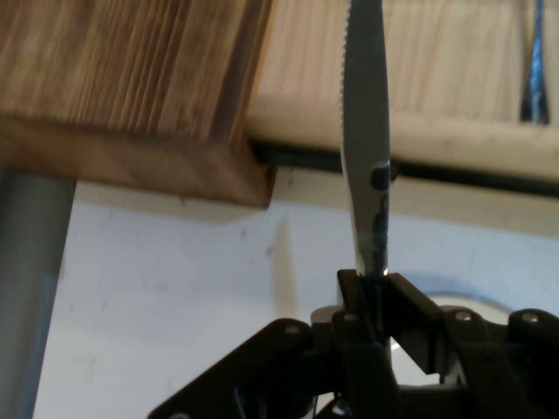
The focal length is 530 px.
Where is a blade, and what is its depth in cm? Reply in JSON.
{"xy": [365, 150], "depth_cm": 15.0}
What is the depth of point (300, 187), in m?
0.445
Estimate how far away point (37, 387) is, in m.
0.429
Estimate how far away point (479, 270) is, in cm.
40.2
